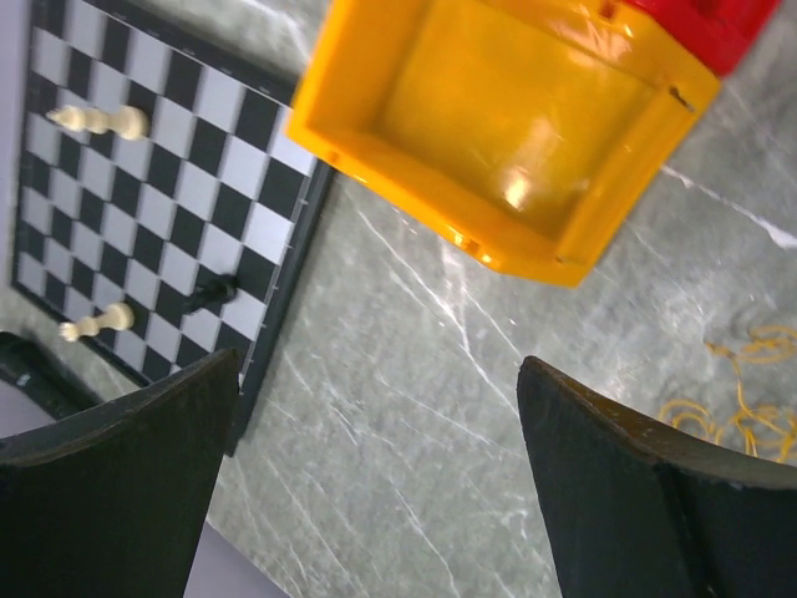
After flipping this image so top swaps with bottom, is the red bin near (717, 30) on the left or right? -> Right
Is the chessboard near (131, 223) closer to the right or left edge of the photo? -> Left
